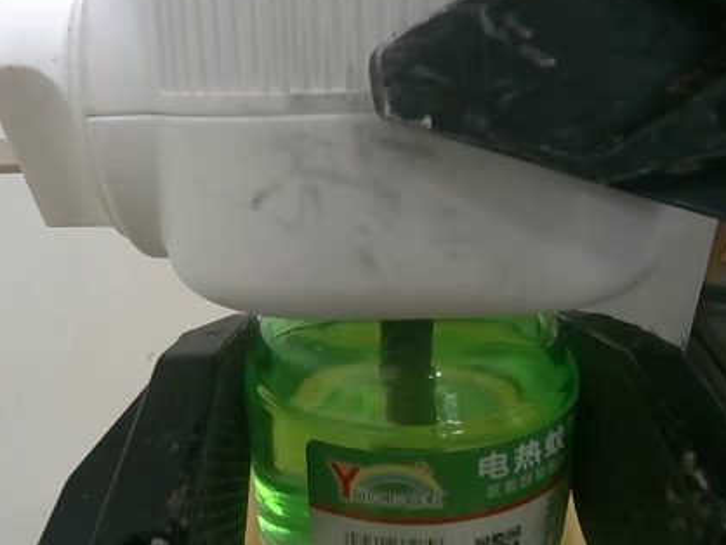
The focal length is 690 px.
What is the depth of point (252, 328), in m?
0.086
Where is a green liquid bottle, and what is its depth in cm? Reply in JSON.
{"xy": [405, 453], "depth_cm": 6.9}
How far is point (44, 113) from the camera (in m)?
0.064
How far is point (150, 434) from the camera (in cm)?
6.6
